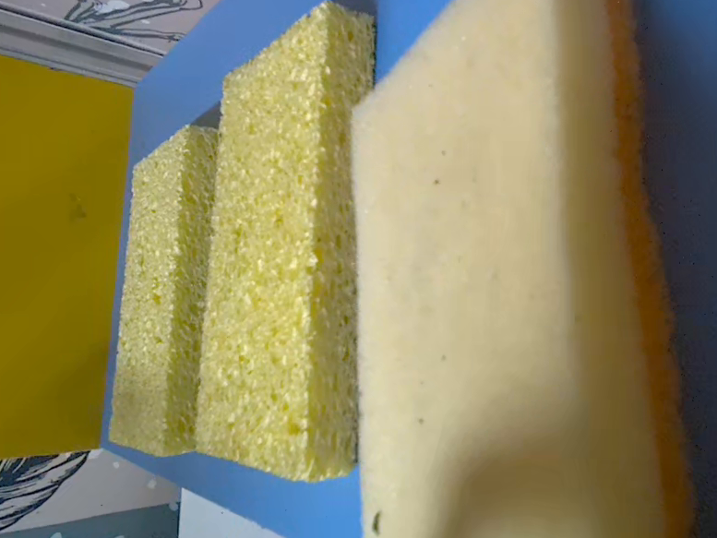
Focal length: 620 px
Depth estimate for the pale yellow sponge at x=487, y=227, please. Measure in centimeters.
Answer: 9.4 centimeters.
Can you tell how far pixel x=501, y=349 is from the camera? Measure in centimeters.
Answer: 8.9 centimeters.
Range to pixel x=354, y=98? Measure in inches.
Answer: 7.1 inches.
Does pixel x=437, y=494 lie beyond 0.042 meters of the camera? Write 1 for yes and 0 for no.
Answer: 1
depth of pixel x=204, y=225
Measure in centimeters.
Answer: 27.5 centimeters.
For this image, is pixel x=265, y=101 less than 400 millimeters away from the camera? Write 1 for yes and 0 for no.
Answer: 1
